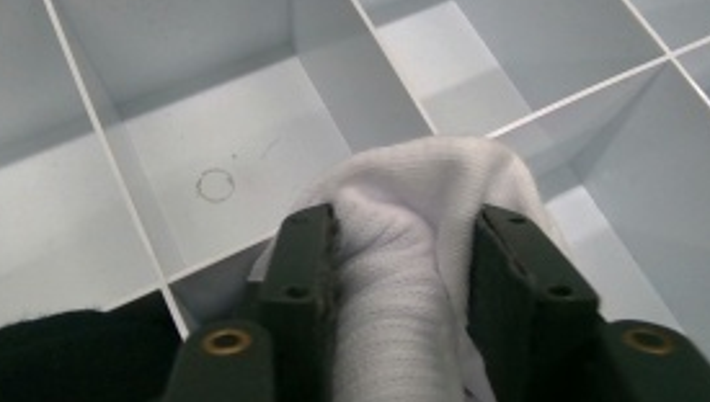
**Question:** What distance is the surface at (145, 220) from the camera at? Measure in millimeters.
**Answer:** It's roughly 113 mm from the lens.

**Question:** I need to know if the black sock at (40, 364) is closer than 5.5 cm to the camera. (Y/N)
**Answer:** N.

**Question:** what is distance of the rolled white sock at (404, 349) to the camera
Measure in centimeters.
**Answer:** Its depth is about 8.1 cm.

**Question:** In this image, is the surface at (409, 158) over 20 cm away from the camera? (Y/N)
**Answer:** N.

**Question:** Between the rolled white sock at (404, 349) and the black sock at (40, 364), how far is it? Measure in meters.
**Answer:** Just about 0.055 m.

